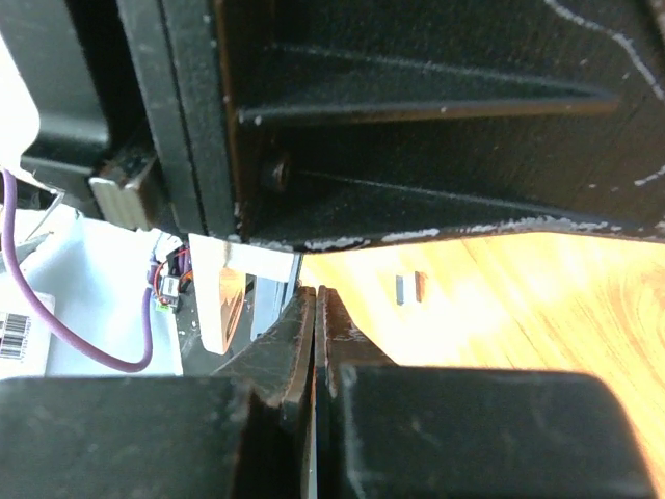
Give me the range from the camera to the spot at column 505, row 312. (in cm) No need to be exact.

22 centimetres

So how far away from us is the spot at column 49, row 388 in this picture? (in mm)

34 millimetres

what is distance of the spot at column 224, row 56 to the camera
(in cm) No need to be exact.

4 centimetres

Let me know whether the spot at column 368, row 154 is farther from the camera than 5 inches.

no

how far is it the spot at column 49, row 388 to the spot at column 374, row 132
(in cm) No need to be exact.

5 centimetres

